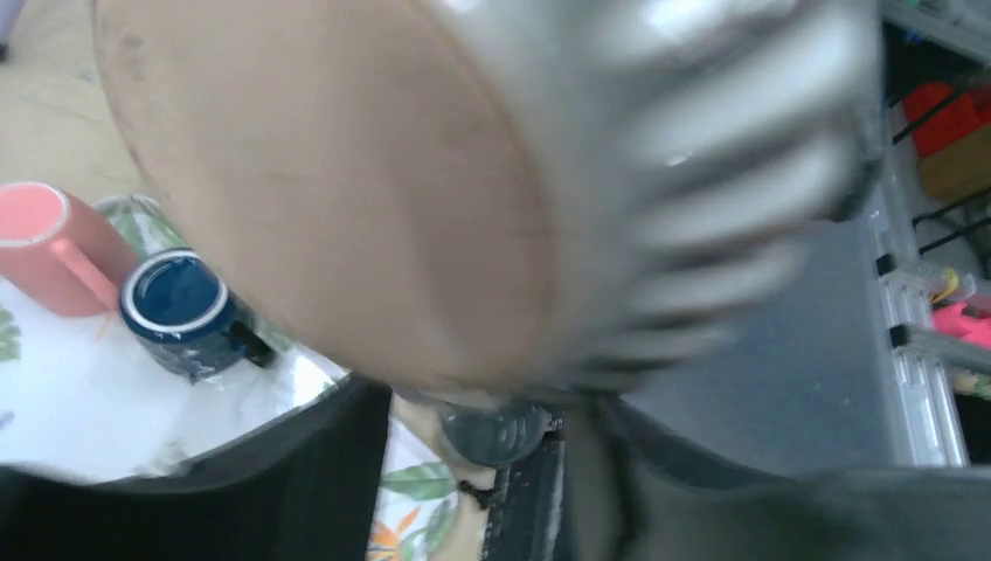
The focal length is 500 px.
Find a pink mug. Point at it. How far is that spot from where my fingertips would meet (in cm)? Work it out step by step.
Where the fingertips would meet: pixel (476, 367), depth ≈ 14.8 cm
Pink mug: pixel (67, 256), depth ≈ 37.0 cm
Forward = object depth − fingertip depth = 37.0 − 14.8 = 22.2 cm
Right of the fingertips ≈ -31.8 cm
Down from the fingertips ≈ -4.6 cm
Total distance = √(forward² + right² + down²) = √(22.2² + (-31.8)² + (-4.6)²) = 39.1 cm
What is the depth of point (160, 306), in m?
0.38
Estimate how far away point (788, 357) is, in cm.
61.7
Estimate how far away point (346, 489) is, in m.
0.10
